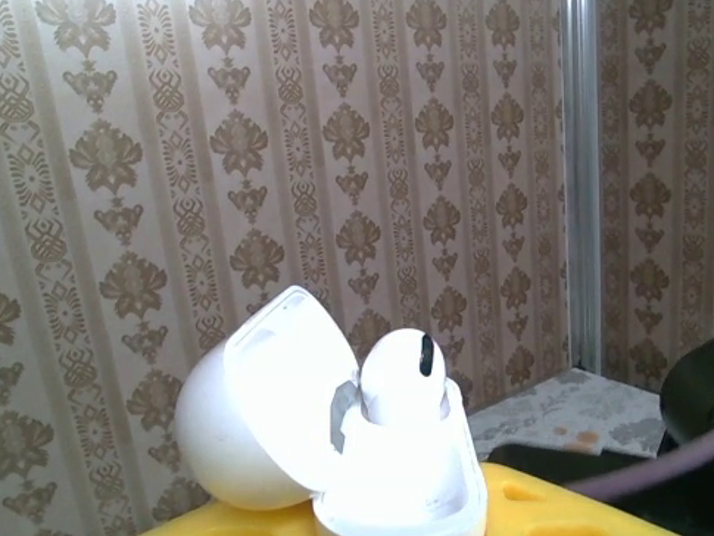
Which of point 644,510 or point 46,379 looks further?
point 46,379

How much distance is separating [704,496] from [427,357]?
17.3cm

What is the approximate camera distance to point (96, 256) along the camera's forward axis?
0.610 meters

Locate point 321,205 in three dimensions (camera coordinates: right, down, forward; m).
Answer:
(-0.044, -0.079, 0.733)

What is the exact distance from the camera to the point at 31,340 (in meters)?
0.588

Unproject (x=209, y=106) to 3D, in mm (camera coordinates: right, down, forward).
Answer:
(-163, -178, 649)

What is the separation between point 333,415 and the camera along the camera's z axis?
0.082 metres

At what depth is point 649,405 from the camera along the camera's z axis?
812mm

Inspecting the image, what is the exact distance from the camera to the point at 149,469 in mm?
663

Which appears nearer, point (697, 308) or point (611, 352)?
point (697, 308)

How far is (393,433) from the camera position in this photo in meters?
0.081

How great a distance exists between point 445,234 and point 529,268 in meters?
0.192

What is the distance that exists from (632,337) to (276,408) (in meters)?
0.997

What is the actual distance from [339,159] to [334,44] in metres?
0.139

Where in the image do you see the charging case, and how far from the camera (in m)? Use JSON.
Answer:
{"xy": [399, 533], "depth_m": 0.060}

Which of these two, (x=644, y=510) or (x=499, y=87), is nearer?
(x=644, y=510)

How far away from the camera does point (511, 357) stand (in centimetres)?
94.5

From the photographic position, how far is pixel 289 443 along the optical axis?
64 millimetres
